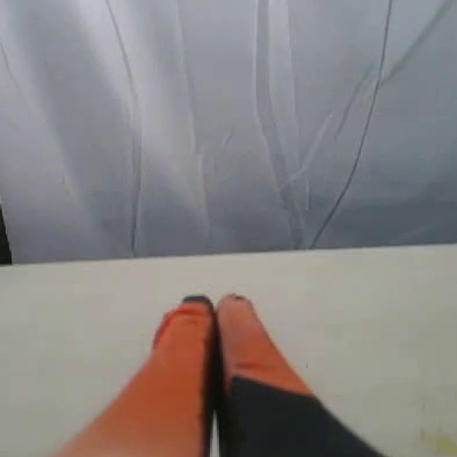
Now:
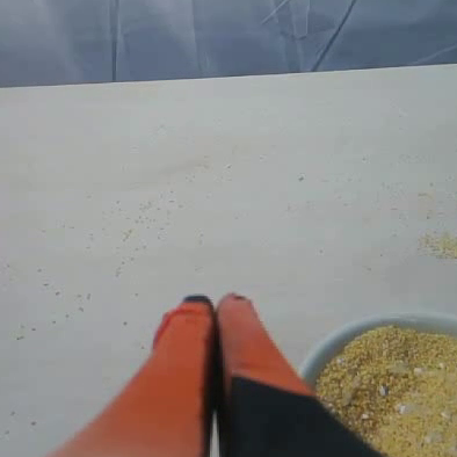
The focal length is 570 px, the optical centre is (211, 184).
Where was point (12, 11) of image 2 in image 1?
[45, 193]
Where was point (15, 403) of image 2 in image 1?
out of view
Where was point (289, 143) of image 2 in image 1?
[293, 326]
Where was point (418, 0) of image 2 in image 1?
[406, 183]
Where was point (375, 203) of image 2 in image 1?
[374, 393]
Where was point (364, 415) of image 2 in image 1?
out of view
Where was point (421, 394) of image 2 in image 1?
out of view
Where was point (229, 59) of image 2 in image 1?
[237, 232]
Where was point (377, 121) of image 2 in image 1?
[374, 304]
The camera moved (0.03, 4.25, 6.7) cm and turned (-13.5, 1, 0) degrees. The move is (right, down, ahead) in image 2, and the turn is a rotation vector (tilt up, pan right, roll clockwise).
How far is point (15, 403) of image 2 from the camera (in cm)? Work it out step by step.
In image 1: out of view, so can't triangulate
Estimated depth ≈ 31.2 cm
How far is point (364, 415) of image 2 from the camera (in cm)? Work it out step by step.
In image 1: out of view, so can't triangulate
Estimated depth ≈ 24.8 cm
